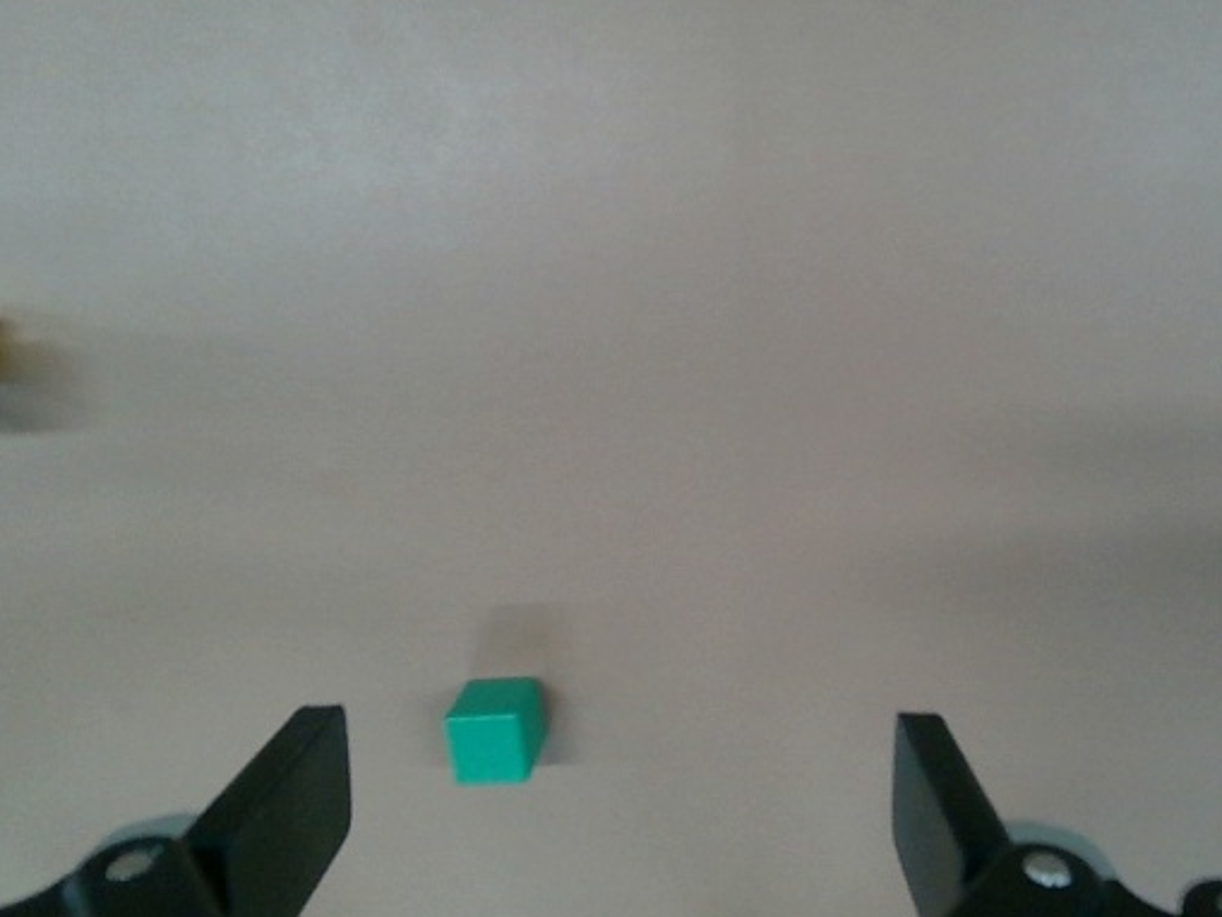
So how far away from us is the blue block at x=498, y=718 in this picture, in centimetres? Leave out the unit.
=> 57.8
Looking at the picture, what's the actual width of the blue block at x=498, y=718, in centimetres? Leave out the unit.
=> 6.6
